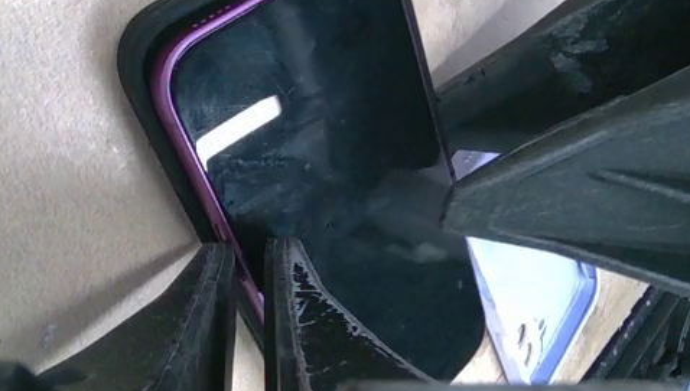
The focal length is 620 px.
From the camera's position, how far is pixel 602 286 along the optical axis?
36.8cm

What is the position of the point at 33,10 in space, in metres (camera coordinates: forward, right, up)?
(0.114, -0.061, 0.036)

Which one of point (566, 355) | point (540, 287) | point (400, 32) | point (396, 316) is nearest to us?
point (400, 32)

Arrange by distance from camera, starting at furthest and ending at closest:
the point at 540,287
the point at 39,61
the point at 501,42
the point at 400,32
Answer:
the point at 540,287
the point at 501,42
the point at 400,32
the point at 39,61

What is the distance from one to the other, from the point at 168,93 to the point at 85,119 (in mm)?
19

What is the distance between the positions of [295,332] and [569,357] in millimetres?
305

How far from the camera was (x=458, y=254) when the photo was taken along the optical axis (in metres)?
0.204

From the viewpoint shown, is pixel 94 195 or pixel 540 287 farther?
pixel 540 287

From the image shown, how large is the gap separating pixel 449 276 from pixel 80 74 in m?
0.128

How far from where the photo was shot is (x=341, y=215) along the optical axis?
0.164 metres

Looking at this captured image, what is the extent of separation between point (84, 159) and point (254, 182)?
0.038 meters

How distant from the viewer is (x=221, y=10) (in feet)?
0.426

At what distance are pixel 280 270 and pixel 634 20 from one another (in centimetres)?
12.8

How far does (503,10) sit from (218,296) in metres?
0.165

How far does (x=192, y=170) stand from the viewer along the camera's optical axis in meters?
0.133

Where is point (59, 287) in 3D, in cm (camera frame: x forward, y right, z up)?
(13.3, -6.3, -2.0)

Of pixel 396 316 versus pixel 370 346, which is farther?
pixel 396 316

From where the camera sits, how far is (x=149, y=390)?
64mm

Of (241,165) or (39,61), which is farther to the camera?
(241,165)

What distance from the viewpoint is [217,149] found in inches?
5.32

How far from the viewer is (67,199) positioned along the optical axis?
0.129m

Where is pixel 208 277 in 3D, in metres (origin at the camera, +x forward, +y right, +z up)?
(0.114, -0.025, -0.015)

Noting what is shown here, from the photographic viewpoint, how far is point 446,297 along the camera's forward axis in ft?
0.669
